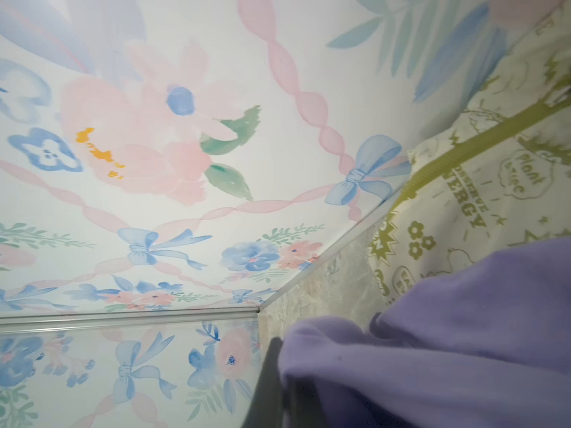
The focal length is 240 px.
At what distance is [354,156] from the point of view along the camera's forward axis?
33.5cm

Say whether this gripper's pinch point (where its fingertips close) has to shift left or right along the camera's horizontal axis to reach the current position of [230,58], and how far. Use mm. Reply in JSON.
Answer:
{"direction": "left", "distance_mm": 49}

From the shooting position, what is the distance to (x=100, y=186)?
0.32 meters

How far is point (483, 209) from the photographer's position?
220 mm

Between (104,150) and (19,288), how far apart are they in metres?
0.49

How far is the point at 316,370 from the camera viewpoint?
7.6 centimetres

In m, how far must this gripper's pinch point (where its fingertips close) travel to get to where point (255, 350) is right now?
0.86

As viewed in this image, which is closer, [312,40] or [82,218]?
[312,40]

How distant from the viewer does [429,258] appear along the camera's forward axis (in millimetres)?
241

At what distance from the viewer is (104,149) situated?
0.27m

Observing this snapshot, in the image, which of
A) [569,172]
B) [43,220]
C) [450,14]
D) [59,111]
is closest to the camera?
[569,172]

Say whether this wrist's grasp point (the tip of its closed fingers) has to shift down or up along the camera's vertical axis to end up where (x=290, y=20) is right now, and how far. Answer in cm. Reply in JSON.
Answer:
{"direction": "up", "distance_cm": 20.2}

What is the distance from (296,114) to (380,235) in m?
0.17

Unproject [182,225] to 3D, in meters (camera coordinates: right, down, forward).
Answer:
(-0.179, 0.019, 0.415)

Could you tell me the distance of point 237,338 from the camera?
84.4 centimetres

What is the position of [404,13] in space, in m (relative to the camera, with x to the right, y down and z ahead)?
(0.102, -0.161, 0.207)

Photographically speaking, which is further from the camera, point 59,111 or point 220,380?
point 220,380

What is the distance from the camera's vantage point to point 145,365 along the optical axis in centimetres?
69.6

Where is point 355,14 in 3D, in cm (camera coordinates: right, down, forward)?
(5.9, -15.7, 20.3)

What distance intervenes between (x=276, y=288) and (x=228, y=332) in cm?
25.6

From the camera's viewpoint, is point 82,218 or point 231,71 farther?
point 82,218

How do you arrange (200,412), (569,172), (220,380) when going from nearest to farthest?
(569,172)
(200,412)
(220,380)

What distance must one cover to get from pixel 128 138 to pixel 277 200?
213 millimetres

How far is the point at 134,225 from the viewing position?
0.40 m

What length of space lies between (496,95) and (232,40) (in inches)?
10.28

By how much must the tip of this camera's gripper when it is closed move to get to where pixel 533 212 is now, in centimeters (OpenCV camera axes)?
(18.9, -5.2, 8.9)

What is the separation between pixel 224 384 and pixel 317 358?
0.84 m
